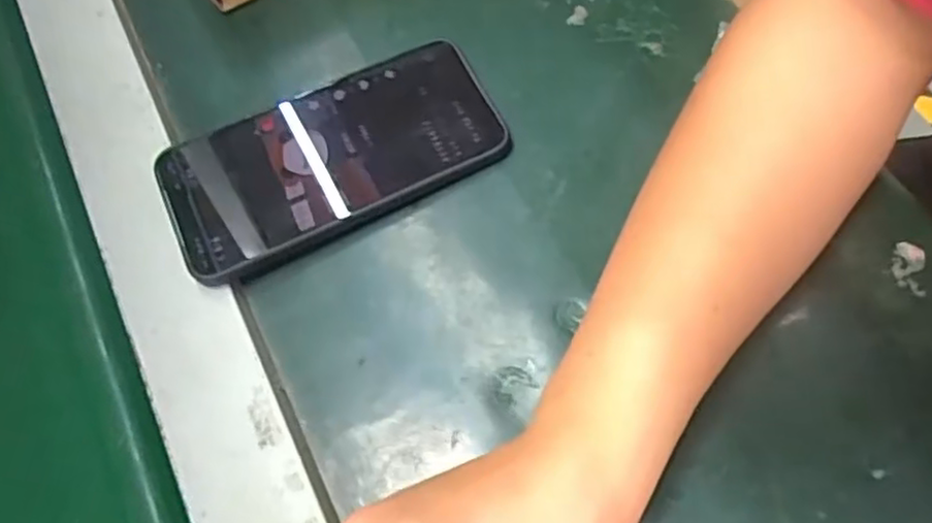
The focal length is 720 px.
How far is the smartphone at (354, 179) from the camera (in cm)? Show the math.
Edge pixels: (174, 231), (489, 100)
Actual size across the line of sight ≈ 16.9 cm
Size in pixels = sqrt((489 - 174)^2 + (231 - 100)^2) = 341 px
Distance from the camera = focal length * actual size / size in pixels = 720 * 16.9 / 341 = 35.7 cm
